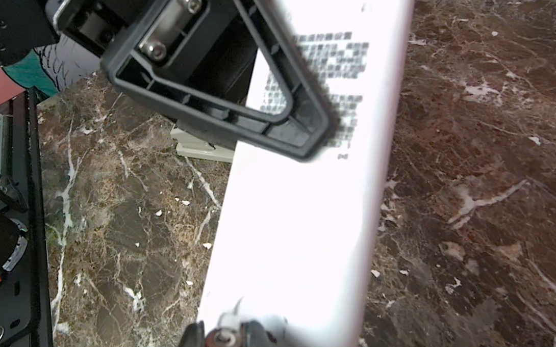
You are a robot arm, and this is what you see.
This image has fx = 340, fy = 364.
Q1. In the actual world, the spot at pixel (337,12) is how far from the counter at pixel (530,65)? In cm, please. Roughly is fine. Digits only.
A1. 34

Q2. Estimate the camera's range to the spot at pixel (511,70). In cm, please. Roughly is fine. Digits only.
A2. 37

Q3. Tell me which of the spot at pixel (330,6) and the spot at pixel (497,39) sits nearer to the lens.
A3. spot at pixel (330,6)

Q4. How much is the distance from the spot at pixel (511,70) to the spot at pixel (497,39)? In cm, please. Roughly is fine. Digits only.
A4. 5

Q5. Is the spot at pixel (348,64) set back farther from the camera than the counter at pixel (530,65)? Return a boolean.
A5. false

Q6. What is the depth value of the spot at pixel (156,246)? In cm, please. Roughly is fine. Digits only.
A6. 33

